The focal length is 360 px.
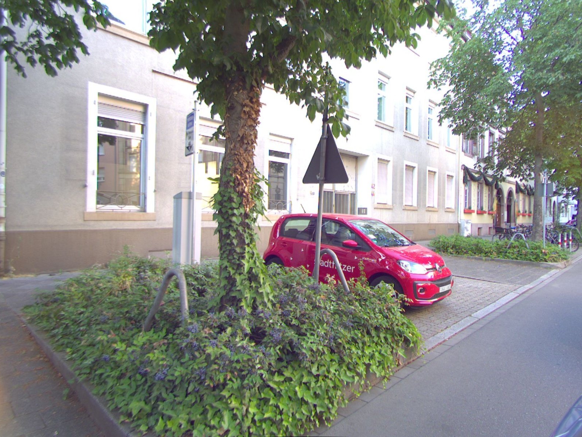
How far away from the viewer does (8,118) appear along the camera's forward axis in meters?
6.80

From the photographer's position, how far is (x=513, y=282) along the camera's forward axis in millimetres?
8023

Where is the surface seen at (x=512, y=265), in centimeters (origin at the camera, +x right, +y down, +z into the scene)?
(676, 136, 1075)

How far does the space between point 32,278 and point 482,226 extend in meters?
26.1

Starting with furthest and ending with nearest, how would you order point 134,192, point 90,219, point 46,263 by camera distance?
point 134,192
point 90,219
point 46,263

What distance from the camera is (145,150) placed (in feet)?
28.5

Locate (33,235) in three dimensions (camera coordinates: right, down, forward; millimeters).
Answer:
(-4911, 300, 7091)

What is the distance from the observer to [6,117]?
671 cm

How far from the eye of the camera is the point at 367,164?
15122mm

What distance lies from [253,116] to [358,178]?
1256 cm

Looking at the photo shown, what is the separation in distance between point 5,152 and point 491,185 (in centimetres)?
2861

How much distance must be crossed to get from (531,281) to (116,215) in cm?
963

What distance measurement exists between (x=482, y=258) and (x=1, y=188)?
13.0 meters

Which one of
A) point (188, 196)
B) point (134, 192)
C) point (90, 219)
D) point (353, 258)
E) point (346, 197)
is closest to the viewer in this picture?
point (353, 258)

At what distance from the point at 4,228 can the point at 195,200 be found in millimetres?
29276

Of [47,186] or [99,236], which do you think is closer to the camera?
[47,186]

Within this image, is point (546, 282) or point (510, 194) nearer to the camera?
point (546, 282)

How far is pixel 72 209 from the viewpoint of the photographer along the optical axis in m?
7.58

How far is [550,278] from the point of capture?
8740 millimetres

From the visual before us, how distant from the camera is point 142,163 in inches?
344

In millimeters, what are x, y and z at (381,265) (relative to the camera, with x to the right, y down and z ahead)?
(1386, 694, 5491)

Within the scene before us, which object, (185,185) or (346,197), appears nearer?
(346,197)

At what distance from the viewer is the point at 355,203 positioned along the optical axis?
1568 centimetres
